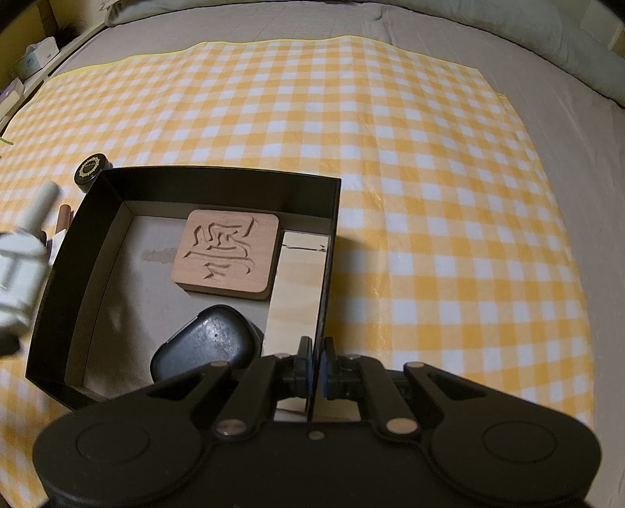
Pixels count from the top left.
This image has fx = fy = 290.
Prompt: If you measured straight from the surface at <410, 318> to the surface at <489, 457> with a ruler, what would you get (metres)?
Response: Around 0.175 metres.

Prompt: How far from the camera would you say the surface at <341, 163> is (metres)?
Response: 0.268 metres or so.

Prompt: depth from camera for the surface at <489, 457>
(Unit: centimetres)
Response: Depth: 4.1 centimetres.

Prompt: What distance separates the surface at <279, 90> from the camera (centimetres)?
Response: Estimated at 31.8 centimetres.

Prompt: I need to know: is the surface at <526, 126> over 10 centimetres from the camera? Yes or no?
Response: yes

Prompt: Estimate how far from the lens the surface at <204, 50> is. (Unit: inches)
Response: Maybe 14.2 inches.

